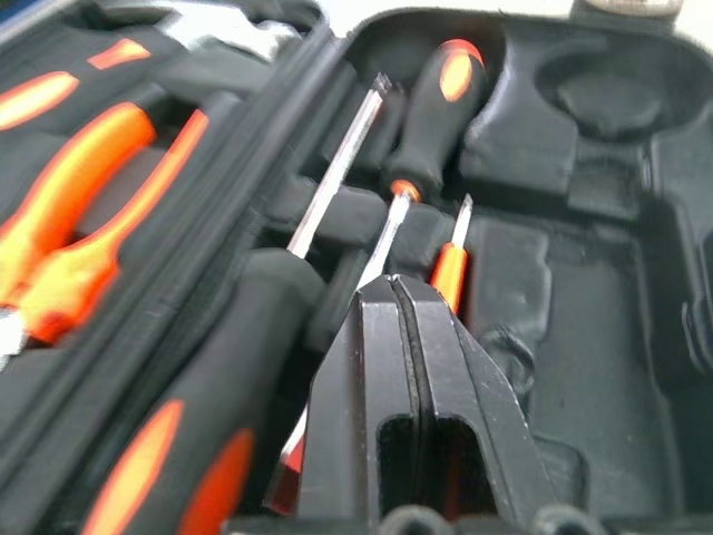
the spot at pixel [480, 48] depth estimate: 7.1 in
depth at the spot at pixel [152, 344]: 3.9 in
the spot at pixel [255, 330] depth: 3.9 in
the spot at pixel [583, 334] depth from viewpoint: 4.7 in
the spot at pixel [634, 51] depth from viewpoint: 6.5 in
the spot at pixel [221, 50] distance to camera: 7.3 in
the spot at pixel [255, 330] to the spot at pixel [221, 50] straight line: 5.5 in
